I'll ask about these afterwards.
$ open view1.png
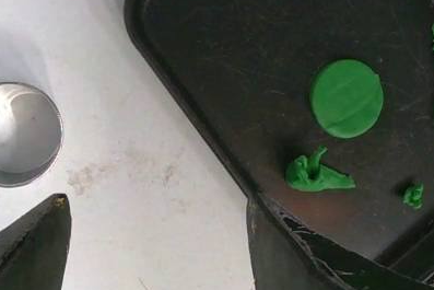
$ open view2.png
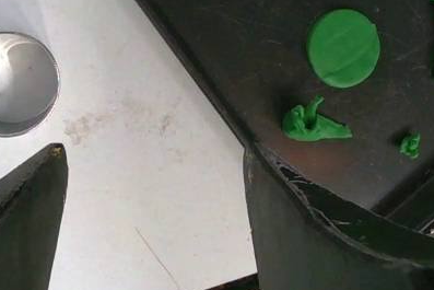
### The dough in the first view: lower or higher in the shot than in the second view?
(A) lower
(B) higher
(A)

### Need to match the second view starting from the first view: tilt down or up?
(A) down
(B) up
(A)

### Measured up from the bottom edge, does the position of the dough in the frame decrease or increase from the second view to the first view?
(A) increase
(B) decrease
(B)

